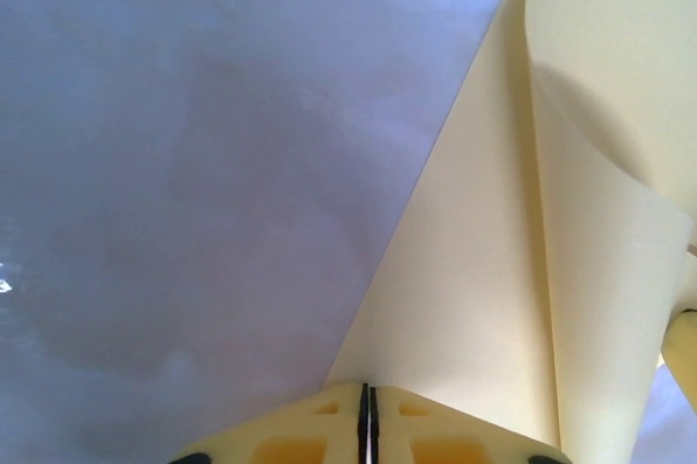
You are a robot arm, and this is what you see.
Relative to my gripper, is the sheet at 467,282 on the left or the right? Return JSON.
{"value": "right"}
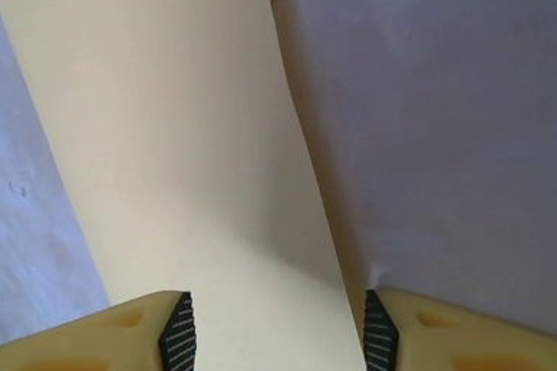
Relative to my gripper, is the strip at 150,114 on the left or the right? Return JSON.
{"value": "left"}
